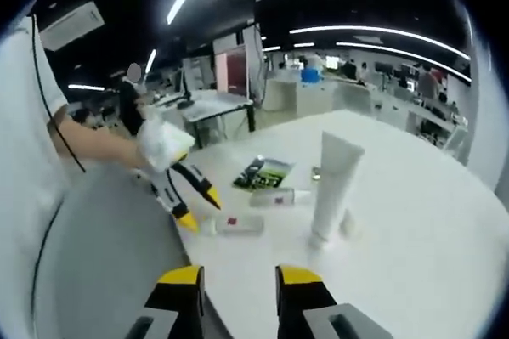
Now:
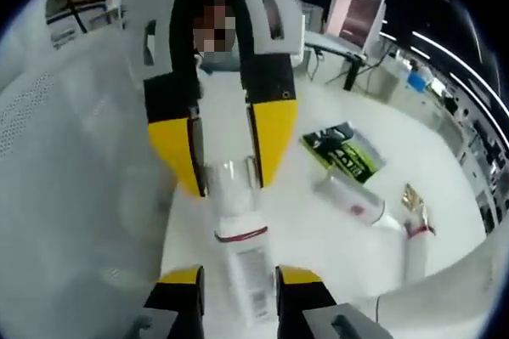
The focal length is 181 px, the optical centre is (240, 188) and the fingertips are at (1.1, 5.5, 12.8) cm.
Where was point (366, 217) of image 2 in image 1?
[286, 200]
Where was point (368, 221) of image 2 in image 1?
[289, 202]
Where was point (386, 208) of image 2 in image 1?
[296, 190]
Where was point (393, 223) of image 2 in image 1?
[308, 193]
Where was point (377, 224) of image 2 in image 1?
[296, 199]
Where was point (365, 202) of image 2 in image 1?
[283, 193]
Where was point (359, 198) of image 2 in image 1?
[278, 193]
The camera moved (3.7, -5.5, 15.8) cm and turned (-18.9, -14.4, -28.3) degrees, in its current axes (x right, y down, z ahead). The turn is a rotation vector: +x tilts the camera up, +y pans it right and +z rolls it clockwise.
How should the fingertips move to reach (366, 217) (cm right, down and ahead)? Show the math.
Same point in image 1: (286, 200)
Lens distortion: too large to triangulate
Estimated depth ≈ 17.3 cm
Right of the camera ≈ 14.8 cm
Down from the camera ≈ 3.4 cm
From the fingertips = (right, down, depth) - fingertips = (14.8, 3.4, 17.3) - (1.1, 5.5, 12.8) = (13.7, -2.1, 4.5) cm
Between the fingers? no
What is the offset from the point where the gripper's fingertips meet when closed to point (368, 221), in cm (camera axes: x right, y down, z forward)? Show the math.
Same point in image 1: (289, 202)
Lens distortion: too large to triangulate
Estimated depth ≈ 17.5 cm
Right of the camera ≈ 15.4 cm
Down from the camera ≈ 4.0 cm
From the fingertips = (right, down, depth) - fingertips = (15.4, 4.0, 17.5) - (1.1, 5.5, 12.8) = (14.3, -1.5, 4.7) cm
Between the fingers? no
